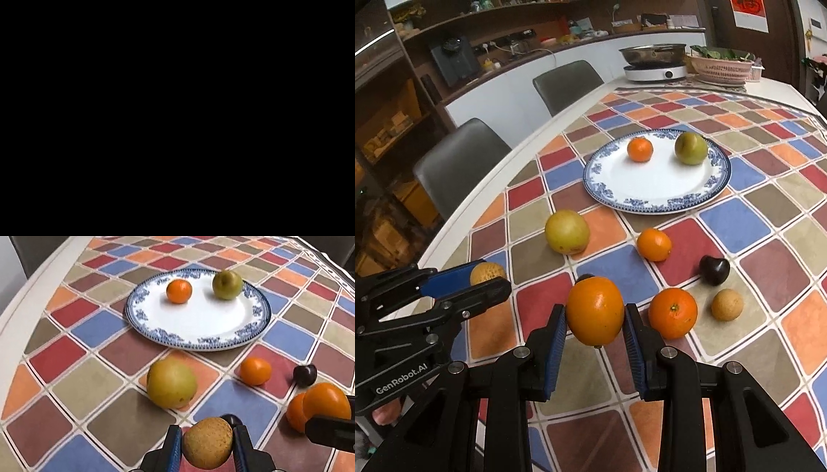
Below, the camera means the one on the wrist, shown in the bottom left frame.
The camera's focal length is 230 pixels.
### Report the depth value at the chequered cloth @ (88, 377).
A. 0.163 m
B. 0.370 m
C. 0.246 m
C

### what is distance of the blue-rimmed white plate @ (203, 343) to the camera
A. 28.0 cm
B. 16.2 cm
A

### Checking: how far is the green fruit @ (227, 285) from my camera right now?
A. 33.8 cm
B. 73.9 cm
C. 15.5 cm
A

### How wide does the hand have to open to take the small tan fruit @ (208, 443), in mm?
24 mm

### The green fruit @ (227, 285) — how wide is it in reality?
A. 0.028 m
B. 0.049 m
B

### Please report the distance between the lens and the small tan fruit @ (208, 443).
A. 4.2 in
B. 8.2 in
A

